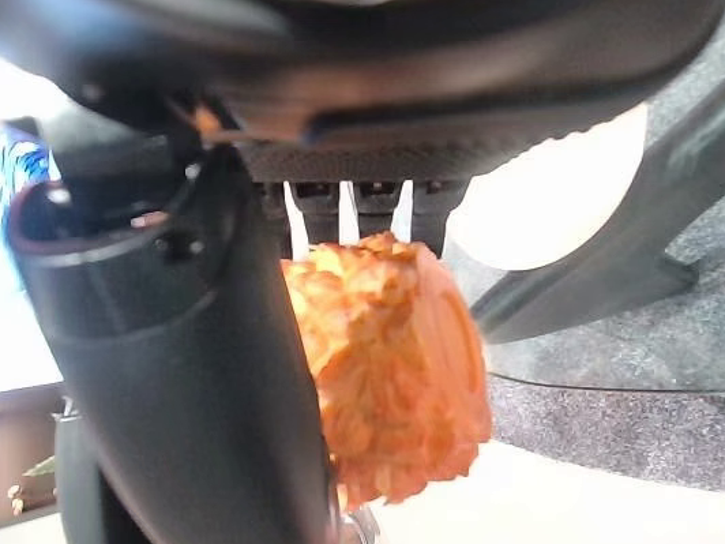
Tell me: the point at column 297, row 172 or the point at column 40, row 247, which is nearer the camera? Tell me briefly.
The nearer one is the point at column 40, row 247.
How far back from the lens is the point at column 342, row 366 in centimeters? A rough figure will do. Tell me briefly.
Somewhere near 11 cm.
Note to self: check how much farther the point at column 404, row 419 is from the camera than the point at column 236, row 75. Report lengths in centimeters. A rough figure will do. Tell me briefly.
It's 6 cm farther away.
